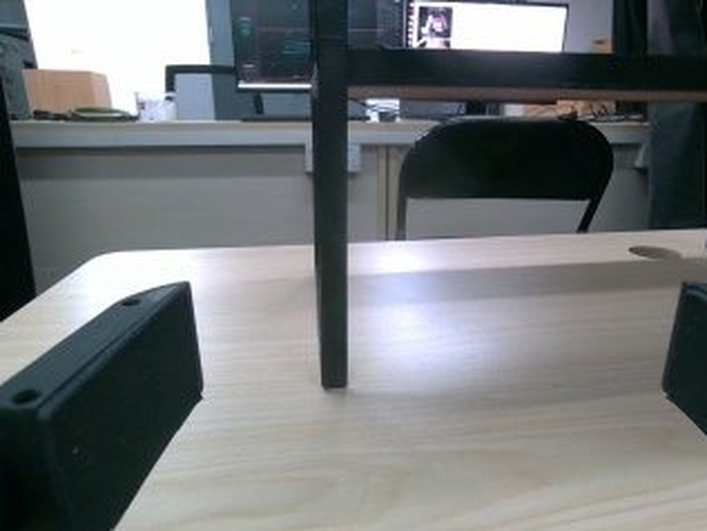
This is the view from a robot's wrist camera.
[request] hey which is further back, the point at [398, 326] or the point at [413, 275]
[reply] The point at [413, 275]
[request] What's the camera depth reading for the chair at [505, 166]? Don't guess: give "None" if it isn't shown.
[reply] Roughly 91.7 centimetres
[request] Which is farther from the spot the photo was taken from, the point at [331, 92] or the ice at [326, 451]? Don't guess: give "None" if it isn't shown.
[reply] None
